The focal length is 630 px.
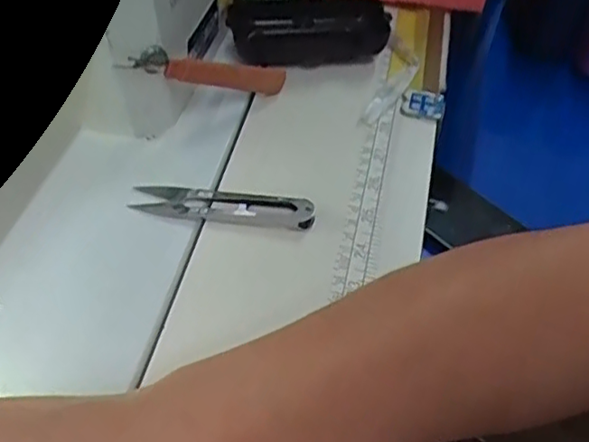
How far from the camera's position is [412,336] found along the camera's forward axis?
0.25 metres

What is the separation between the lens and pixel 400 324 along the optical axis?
0.837ft

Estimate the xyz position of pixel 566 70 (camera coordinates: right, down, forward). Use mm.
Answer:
(326, -179, 759)

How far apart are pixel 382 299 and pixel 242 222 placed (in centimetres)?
11.1

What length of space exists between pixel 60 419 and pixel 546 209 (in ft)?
2.96

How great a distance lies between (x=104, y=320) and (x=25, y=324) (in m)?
0.04

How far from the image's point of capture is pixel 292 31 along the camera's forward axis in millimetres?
461

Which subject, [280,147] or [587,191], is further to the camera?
[587,191]

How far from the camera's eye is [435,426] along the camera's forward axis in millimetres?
260

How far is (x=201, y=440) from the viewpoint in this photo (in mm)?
224

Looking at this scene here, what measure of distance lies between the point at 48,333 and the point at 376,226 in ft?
0.60

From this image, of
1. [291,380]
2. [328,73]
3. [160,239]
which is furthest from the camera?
[328,73]

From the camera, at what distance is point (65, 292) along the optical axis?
0.32 m

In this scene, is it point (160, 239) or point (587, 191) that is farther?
point (587, 191)

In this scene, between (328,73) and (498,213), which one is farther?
(498,213)

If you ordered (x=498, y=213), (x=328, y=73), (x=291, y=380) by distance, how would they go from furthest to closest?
(x=498, y=213) > (x=328, y=73) > (x=291, y=380)

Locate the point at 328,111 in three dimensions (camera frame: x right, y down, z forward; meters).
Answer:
(0.022, -0.073, 0.420)

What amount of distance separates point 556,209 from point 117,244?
0.81 metres

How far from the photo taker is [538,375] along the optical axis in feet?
0.85

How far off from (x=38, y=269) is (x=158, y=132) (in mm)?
118

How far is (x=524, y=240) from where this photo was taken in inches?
11.30

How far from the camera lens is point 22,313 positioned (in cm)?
31.1

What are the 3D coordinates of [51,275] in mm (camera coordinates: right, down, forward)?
(-127, 28, 327)
